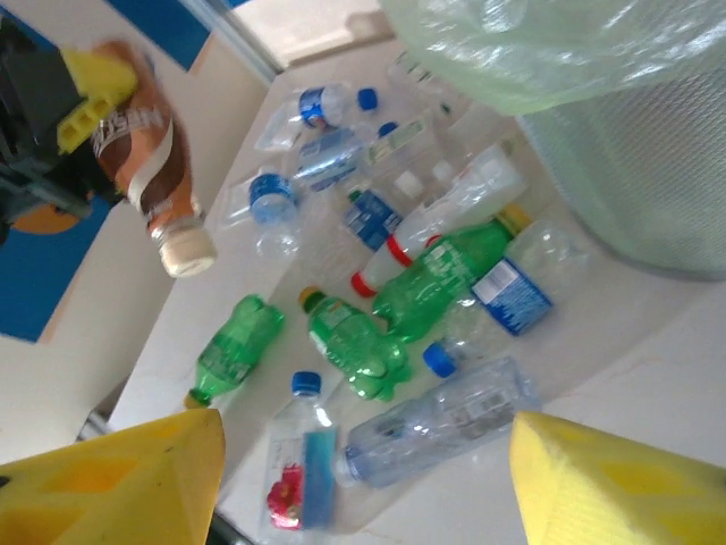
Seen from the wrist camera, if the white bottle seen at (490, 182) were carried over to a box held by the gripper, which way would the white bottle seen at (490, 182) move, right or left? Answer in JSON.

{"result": "left"}

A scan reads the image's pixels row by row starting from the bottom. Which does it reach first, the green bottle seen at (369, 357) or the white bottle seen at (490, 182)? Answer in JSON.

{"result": "the green bottle"}

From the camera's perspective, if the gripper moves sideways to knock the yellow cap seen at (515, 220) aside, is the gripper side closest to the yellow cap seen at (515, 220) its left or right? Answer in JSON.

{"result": "right"}

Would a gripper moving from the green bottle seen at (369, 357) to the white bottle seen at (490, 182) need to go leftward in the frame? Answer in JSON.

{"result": "no"}

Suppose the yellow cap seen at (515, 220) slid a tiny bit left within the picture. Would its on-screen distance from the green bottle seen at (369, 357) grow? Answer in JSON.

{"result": "no"}

